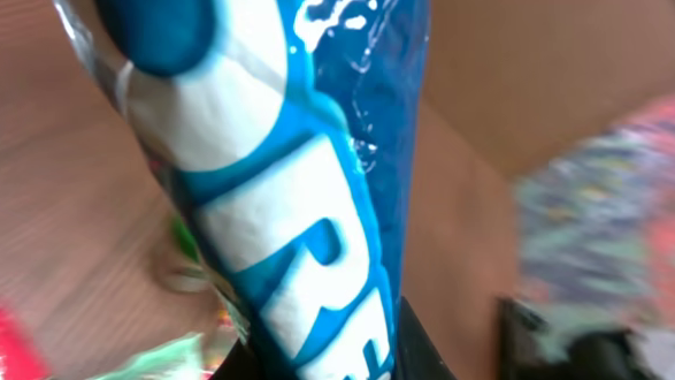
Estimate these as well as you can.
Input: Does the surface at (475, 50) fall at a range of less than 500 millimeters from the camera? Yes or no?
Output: No.
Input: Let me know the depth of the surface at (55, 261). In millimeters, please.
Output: 275 millimeters.
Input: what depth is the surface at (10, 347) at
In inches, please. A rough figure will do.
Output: 8 inches.
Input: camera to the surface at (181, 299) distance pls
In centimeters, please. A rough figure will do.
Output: 32 centimeters.
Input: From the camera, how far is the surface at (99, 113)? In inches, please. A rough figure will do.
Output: 14 inches.
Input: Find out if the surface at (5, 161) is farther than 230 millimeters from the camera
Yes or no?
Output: Yes.
